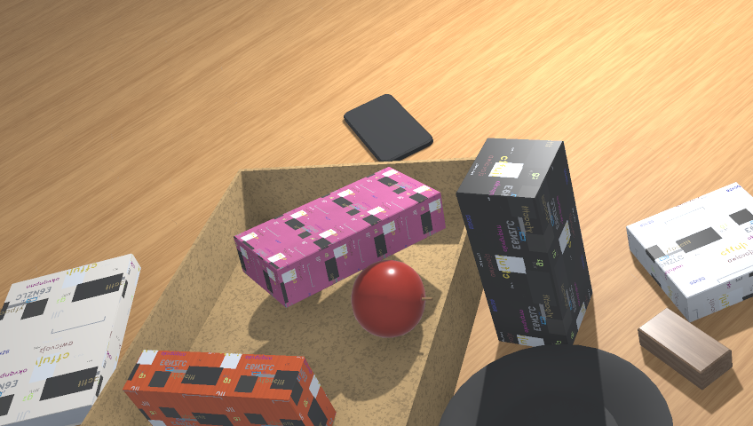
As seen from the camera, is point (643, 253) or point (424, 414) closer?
point (424, 414)

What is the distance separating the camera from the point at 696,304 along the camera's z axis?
30.86 inches

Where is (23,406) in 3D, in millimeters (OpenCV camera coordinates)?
(-356, 195, 921)

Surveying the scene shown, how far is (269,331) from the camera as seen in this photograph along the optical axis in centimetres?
93.5

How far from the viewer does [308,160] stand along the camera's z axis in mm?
1168

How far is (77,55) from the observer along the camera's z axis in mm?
1652

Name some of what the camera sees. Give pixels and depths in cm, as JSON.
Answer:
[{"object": "box", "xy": [527, 240], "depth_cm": 73.4}]

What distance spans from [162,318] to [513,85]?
538 mm

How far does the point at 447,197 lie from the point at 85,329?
1.367 ft

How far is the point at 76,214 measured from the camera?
1.226 meters

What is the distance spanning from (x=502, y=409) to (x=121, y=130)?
83.0cm

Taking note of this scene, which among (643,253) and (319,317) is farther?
(319,317)

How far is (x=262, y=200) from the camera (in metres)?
1.071

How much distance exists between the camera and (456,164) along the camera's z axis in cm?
95.1

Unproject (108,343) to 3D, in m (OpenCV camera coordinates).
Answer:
(-0.282, 0.138, 0.960)

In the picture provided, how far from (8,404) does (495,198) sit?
55.4 centimetres

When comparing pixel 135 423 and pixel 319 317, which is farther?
pixel 319 317

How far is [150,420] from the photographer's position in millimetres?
835
